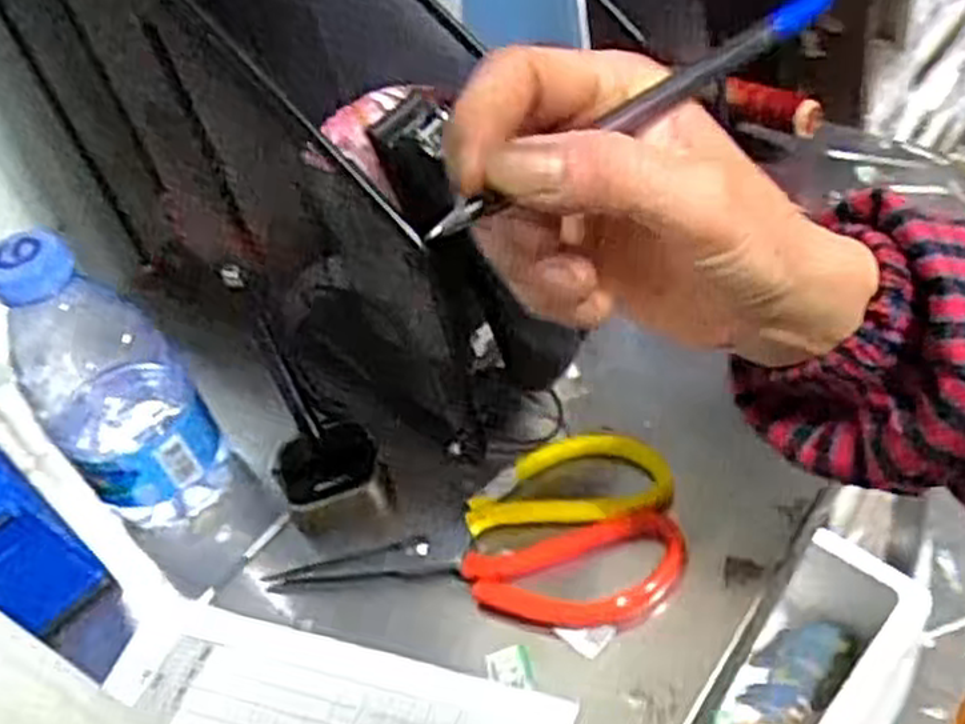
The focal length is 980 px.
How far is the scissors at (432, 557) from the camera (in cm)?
47.4
